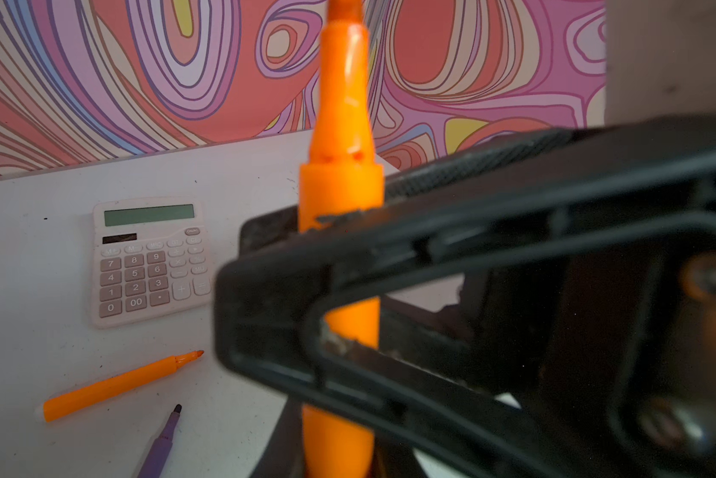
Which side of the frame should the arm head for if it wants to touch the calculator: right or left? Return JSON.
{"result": "left"}
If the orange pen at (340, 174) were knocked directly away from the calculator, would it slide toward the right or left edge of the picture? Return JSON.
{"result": "right"}
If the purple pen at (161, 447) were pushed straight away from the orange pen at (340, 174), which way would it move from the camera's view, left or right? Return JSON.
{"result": "left"}
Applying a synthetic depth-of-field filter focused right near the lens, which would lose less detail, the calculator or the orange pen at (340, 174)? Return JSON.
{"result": "the orange pen"}
